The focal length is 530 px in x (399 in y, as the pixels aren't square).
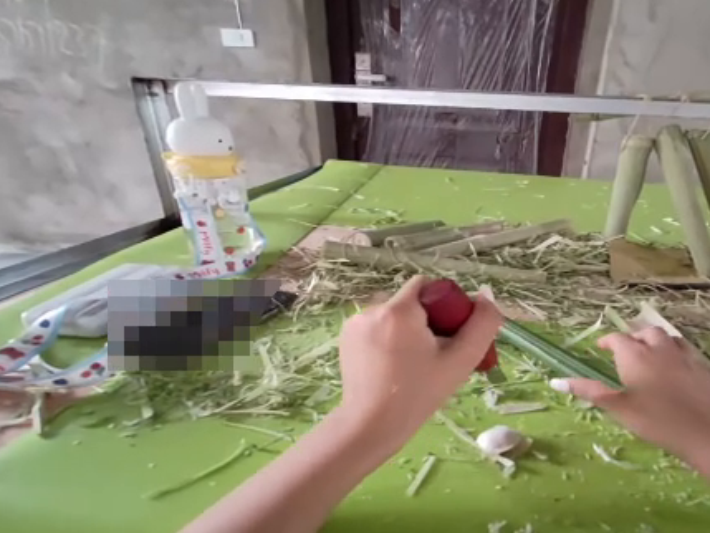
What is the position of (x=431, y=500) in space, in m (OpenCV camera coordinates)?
(0.044, 0.174, 0.295)

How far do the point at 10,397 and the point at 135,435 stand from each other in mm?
124

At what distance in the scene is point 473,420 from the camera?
36.4 centimetres

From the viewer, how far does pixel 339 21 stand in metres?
2.037

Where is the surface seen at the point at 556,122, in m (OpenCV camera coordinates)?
(0.755, -0.721, 1.849)

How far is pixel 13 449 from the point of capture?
1.273 feet

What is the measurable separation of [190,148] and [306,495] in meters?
0.507

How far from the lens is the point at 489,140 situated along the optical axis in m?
2.067

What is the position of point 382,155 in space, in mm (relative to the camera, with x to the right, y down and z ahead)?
(136, -642, 2296)

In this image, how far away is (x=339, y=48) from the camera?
2.084m

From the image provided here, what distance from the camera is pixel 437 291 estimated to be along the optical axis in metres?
0.283

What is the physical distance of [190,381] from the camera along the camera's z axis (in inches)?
17.39

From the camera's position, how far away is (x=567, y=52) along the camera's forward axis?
1.742 metres

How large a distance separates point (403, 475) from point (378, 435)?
72mm

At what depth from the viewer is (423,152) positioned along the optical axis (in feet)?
7.319
